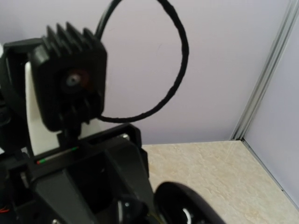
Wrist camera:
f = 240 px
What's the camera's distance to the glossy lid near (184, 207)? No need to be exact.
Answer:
~9 centimeters
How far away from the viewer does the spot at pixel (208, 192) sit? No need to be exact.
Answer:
~62 centimeters
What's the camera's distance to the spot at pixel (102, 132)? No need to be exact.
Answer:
~17 centimeters
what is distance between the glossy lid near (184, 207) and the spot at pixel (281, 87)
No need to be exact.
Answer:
~79 centimeters
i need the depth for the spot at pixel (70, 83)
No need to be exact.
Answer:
~10 centimeters
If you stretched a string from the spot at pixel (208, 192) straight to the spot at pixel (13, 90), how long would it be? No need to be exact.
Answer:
~58 centimeters
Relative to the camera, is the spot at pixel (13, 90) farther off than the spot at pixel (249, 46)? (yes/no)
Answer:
no
